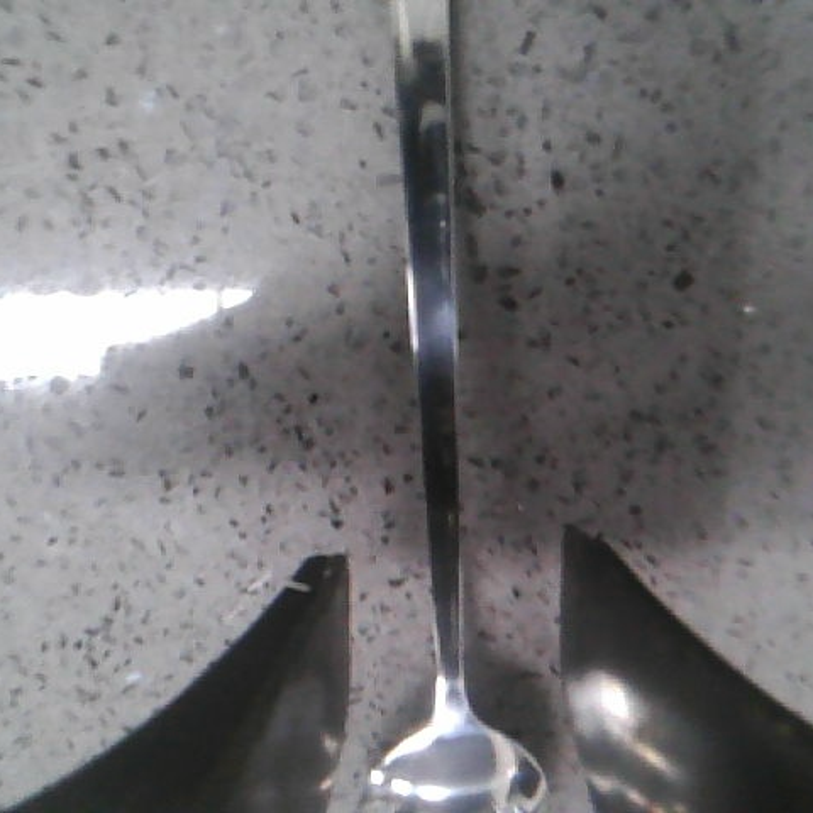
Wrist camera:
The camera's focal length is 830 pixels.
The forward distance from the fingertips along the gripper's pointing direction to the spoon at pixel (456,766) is 30 mm.
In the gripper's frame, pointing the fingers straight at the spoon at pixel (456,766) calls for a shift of 1 mm to the left and 56 mm down.
